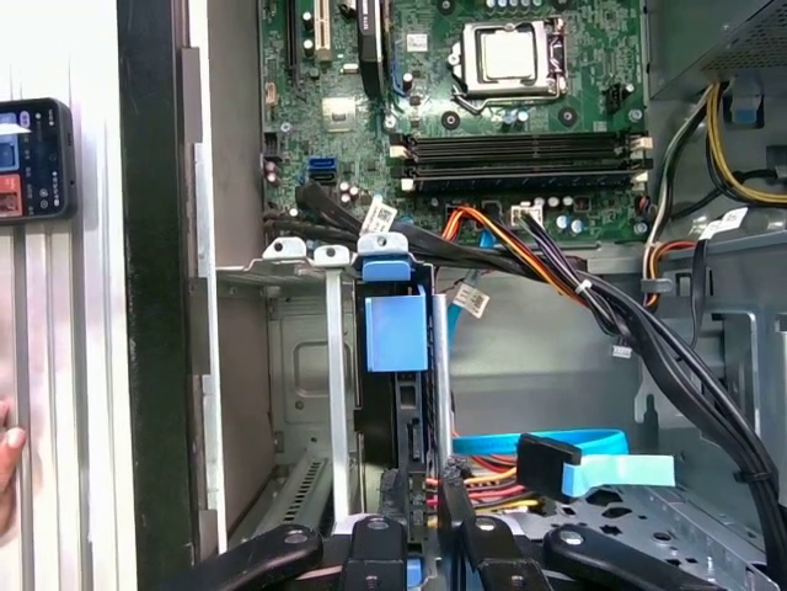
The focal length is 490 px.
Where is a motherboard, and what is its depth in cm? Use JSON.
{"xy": [427, 107], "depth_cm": 31.0}
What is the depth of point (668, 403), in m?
0.27
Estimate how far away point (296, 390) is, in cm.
32.3
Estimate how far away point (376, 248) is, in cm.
16.8
